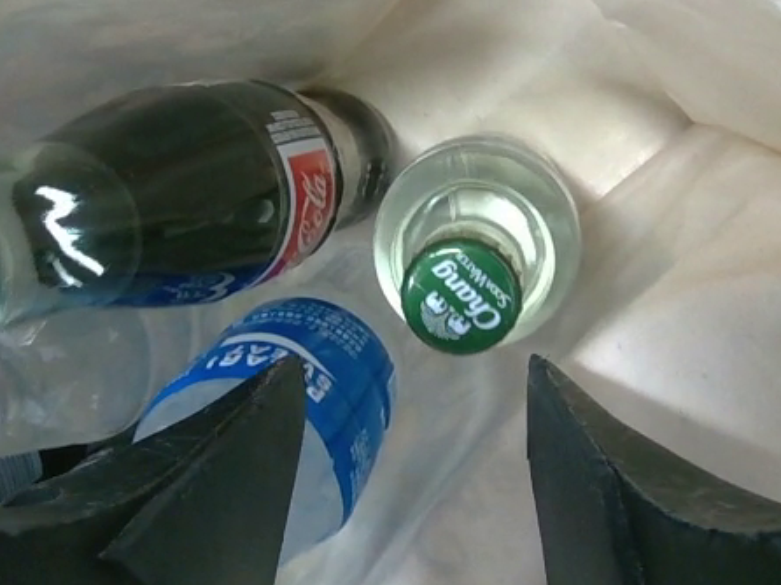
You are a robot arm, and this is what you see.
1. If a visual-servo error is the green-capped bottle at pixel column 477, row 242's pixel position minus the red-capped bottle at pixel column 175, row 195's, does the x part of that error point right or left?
right
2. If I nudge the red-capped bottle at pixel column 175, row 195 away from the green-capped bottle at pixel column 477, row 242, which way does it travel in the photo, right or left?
left
